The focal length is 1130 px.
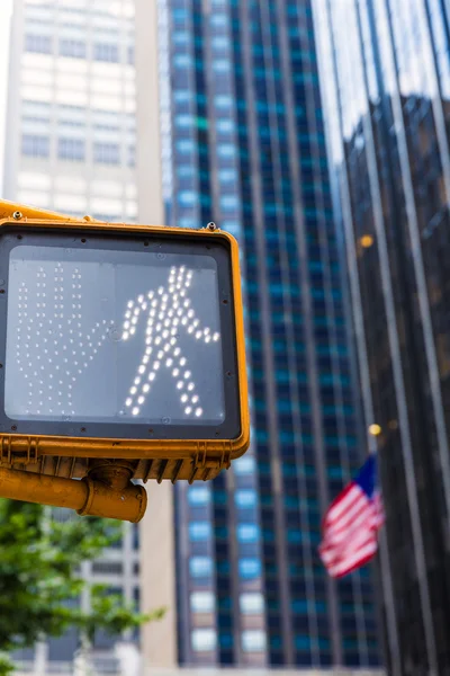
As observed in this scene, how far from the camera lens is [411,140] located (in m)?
46.9

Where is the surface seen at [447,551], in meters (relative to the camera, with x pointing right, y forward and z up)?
(8.36, 42.56, -8.02)

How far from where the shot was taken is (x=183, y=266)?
293 cm

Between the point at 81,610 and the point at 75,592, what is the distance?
1330mm

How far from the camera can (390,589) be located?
4894 centimetres

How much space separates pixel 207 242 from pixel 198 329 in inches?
9.7

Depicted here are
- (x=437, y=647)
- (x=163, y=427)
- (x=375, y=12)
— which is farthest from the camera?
(x=375, y=12)

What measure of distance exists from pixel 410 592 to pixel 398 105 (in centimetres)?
2047

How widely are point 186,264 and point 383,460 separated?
47.5 m

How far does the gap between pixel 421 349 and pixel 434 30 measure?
41.4 feet

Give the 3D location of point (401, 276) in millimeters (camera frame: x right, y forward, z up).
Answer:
(7618, 48969, 2653)

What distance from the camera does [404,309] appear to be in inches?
1887

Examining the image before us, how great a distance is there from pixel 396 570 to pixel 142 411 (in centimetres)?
4694

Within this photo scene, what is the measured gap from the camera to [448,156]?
140 feet

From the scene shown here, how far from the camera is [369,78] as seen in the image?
52281 millimetres

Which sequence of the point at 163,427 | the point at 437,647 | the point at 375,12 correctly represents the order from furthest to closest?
the point at 375,12, the point at 437,647, the point at 163,427

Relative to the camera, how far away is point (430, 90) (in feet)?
145

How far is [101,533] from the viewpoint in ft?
59.2

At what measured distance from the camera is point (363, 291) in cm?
5294

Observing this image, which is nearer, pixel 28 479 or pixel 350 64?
pixel 28 479

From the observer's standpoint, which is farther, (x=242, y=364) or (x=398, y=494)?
(x=398, y=494)

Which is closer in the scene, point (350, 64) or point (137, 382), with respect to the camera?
point (137, 382)

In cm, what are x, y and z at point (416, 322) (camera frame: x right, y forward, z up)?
(794, 4684, 63)
